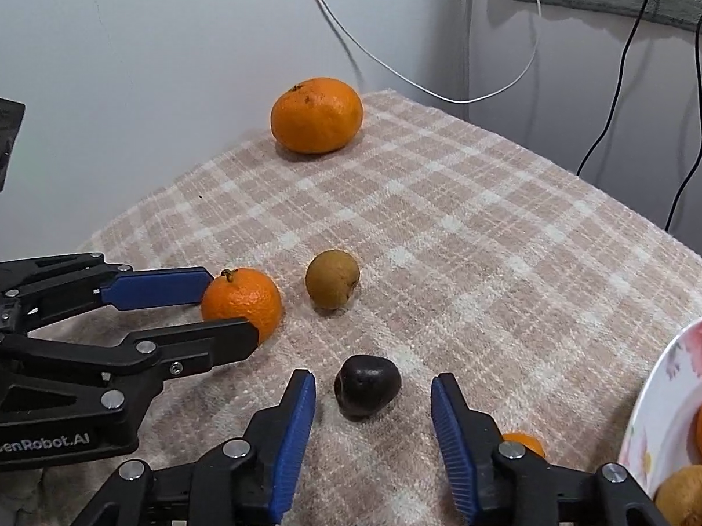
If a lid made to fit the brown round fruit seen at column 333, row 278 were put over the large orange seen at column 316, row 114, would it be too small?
Yes
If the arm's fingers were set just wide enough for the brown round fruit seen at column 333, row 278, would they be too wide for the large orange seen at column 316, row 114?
No
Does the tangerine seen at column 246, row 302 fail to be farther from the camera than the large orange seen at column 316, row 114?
Yes
